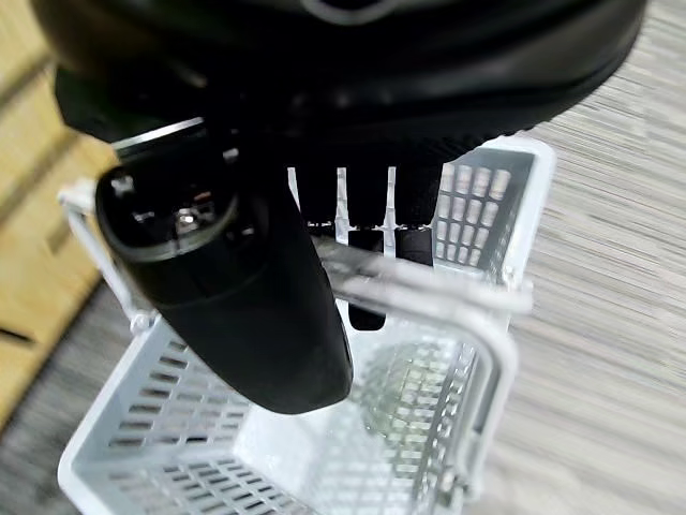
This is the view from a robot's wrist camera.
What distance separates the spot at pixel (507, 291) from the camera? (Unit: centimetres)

14.9 centimetres.

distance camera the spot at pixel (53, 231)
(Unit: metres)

Approximately 0.464 metres.

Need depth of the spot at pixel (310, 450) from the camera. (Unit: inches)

It's 16.0 inches away.

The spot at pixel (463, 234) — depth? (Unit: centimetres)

The camera is 37.5 centimetres from the spot at pixel (463, 234).

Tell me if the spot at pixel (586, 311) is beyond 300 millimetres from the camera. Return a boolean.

true

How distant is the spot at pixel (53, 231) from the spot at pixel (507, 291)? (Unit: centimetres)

Roughly 58.8 centimetres in a straight line.

